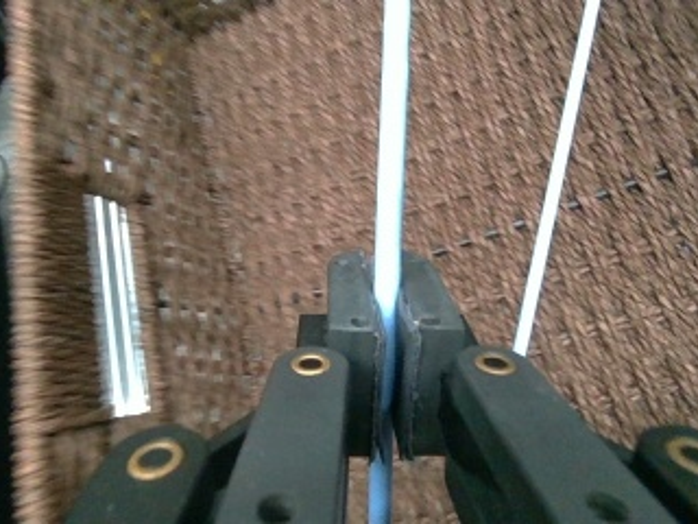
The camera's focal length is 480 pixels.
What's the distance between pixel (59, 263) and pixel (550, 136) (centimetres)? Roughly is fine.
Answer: 20 cm
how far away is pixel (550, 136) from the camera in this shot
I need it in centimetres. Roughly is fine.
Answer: 21 cm
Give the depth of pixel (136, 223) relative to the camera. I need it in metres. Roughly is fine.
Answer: 0.19 m
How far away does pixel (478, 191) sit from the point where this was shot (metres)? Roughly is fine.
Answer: 0.22 m
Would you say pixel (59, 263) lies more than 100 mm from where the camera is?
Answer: yes
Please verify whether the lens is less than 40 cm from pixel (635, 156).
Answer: yes
